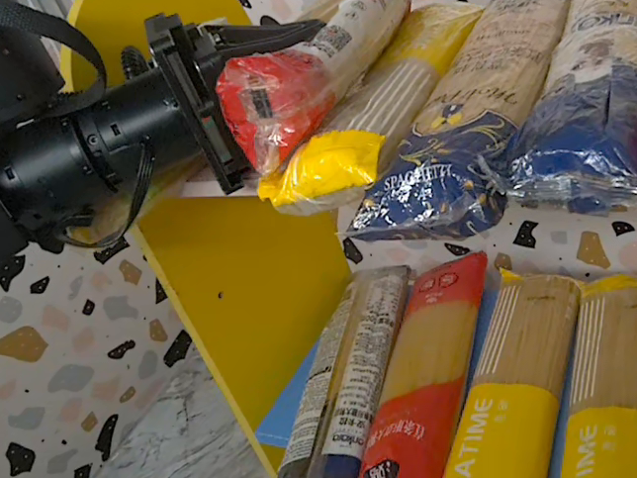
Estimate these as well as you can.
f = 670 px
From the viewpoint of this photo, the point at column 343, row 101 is 41.3 cm away.
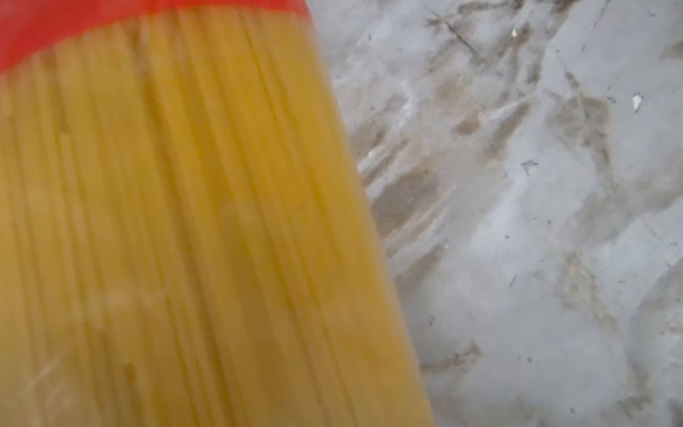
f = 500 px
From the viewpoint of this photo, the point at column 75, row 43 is 8.3 cm away.
